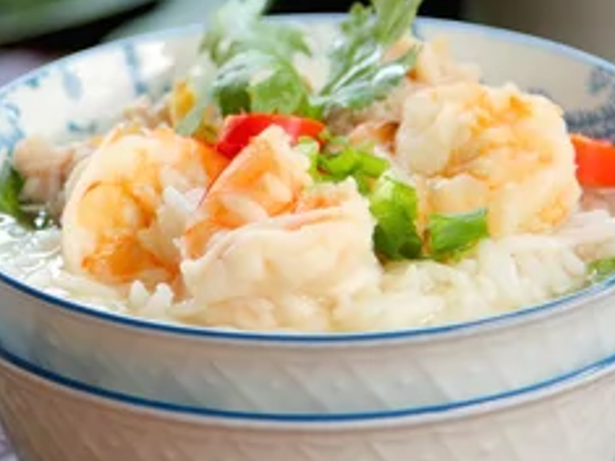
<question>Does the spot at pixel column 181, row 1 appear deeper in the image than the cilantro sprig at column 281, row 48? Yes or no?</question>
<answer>Yes.</answer>
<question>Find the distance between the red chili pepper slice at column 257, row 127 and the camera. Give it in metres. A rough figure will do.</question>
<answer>I'd estimate 0.49 metres.</answer>
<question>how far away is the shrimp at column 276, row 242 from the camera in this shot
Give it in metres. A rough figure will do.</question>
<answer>It's 0.45 metres away.</answer>
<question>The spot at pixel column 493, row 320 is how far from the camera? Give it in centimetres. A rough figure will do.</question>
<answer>45 centimetres from the camera.</answer>
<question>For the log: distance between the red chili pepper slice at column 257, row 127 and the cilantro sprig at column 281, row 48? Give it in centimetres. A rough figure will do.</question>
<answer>I'd say 3 centimetres.</answer>
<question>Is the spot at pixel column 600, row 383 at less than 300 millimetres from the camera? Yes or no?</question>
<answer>No.</answer>
